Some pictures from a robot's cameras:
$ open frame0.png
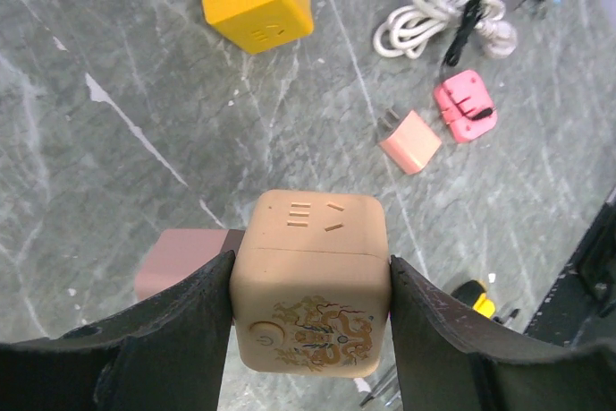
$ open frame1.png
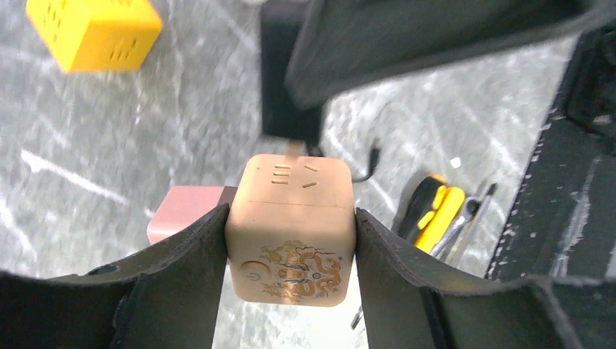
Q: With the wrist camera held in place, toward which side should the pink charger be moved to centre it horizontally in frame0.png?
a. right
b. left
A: b
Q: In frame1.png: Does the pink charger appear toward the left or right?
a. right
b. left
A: b
